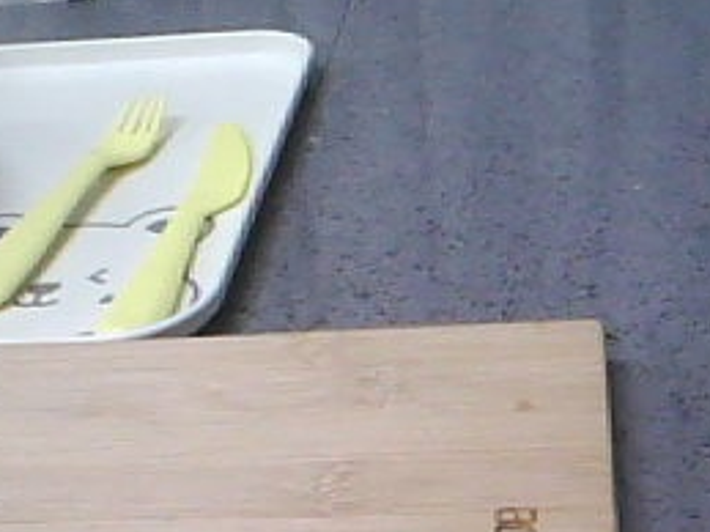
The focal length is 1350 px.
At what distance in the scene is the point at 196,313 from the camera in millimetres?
430

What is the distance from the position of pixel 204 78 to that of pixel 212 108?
1.48 inches

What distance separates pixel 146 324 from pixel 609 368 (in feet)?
0.484

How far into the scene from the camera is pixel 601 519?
0.319m

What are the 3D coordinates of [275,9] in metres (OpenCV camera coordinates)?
(-0.041, -0.133, 0.714)

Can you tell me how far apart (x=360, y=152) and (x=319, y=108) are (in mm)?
52

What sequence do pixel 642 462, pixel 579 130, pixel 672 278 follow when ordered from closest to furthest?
pixel 642 462
pixel 672 278
pixel 579 130

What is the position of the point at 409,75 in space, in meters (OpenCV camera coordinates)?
(0.025, -0.086, 0.616)

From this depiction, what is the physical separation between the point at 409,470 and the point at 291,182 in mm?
212

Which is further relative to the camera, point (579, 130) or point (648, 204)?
point (579, 130)

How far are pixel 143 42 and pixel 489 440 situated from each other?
363mm

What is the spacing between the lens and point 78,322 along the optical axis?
0.454m

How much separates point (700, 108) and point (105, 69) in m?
0.279

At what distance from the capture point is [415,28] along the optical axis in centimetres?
66.6

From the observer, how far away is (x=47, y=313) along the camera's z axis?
0.461 m

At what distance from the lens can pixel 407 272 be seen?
46.3cm

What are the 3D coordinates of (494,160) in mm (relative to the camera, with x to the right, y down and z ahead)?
(55, -41, 532)

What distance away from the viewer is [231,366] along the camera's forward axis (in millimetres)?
395

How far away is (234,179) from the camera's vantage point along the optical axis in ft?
1.723

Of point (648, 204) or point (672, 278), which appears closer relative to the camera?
point (672, 278)

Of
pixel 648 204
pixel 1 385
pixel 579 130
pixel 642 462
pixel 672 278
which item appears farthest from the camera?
pixel 579 130

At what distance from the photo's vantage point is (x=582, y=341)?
0.384 meters

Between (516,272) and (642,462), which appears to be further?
(516,272)
